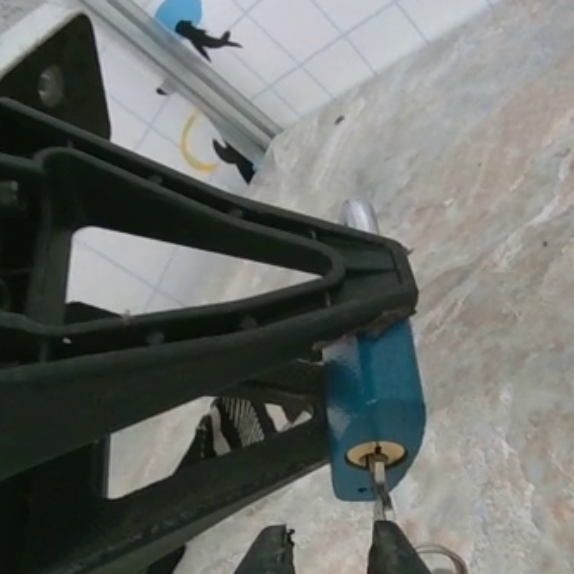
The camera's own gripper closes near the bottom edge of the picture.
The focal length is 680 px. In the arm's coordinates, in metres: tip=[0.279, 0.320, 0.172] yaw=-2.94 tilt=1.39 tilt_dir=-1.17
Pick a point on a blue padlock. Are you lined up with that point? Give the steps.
Blue padlock: pixel (374, 392)
Going straight down, the gripper lands: right of the picture
Error right in the picture ≈ 0.011 m (as if seen from straight overhead; perspective puts the point's pixel left of the landing spot)
Error up in the picture ≈ 0.024 m
Picture right, in the arm's axes = (cos(yaw), sin(yaw)) = (cos(-2.94), sin(-2.94)) = (-0.980, -0.200)
Picture up, in the arm's axes = (-sin(yaw), cos(yaw)) = (0.200, -0.980)
Move = error right · picture right + error up · picture up = 0.011 · (-0.980, -0.200) + 0.024 · (0.200, -0.980) = (-0.006, -0.026) m
Target = tip + move = (0.279, 0.320) + (-0.006, -0.026) = (0.273, 0.294) m
Length of the move = √((-0.006)² + (-0.026)²) = 0.027 m
Lined up (within 0.02 m)? 0.027 ≥ 0.02, so no
